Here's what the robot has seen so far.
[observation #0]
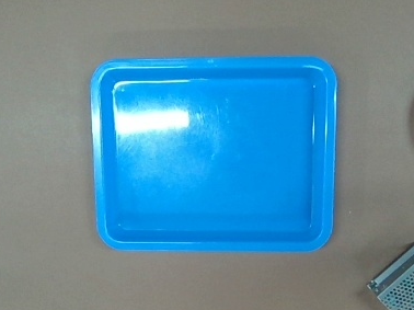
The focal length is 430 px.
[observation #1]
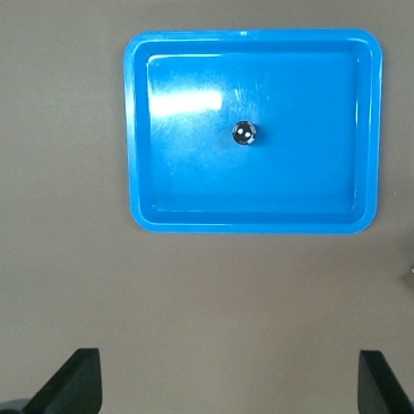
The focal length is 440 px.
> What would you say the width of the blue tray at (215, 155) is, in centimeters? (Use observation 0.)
33.6cm wide.
